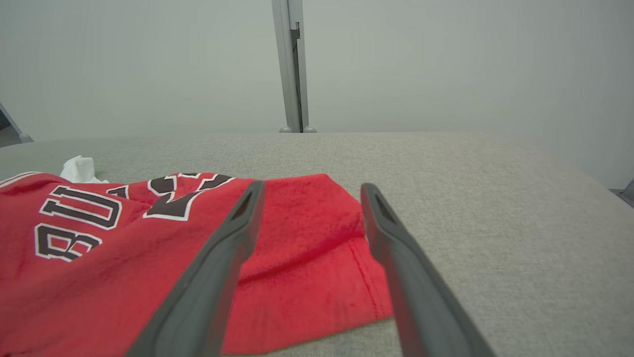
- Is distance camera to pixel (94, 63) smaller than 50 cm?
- no
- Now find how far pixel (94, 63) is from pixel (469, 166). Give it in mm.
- My estimate is 919 mm.
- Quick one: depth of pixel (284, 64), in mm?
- It's 601 mm away.
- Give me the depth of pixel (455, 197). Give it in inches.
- Roughly 9.7 in from the viewpoint.
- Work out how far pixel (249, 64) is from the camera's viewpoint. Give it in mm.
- That's 605 mm.
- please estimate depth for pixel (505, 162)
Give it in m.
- About 0.299 m.
